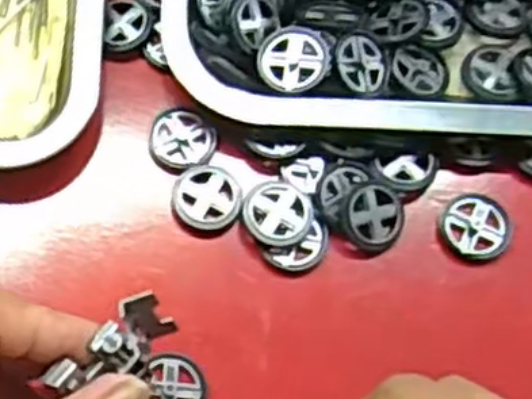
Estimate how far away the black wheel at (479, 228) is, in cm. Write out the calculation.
Opposite edges: (437, 228), (512, 228)
Actual size: about 2.9 cm
Apparent size = 512 - 437 = 75 px
Focal length: about 950 px
Distance from the camera = focal length * actual size / apparent size = 950 * 2.9 / 75 = 36.7 cm
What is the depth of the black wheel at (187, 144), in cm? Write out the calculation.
Opposite edges: (148, 140), (218, 140)
Actual size: about 2.9 cm
Apparent size = 218 - 148 = 70 px
Distance from the camera = focal length * actual size / apparent size = 950 * 2.9 / 70 = 39.4 cm
